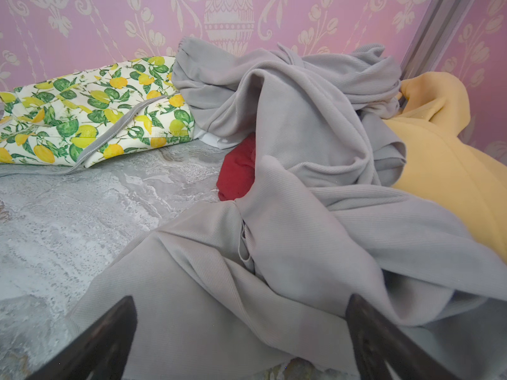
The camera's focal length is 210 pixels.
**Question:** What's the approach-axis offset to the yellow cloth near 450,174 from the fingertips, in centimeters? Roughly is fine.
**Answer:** 7 cm.

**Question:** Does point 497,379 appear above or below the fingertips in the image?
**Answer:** Below.

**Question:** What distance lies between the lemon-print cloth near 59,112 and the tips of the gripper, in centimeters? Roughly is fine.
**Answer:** 29 cm.

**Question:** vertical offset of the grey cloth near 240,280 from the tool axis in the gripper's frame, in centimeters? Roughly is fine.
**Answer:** Down: 3 cm.

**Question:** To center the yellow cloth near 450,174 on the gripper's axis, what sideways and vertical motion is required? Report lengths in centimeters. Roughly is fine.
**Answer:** Right: 14 cm, up: 3 cm.

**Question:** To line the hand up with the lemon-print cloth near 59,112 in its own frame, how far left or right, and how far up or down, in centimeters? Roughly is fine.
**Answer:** Left: 20 cm, up: 5 cm.

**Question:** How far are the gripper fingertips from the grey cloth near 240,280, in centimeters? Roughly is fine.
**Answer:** 5 cm.

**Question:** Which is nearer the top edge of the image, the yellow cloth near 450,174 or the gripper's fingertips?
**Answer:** The yellow cloth near 450,174.

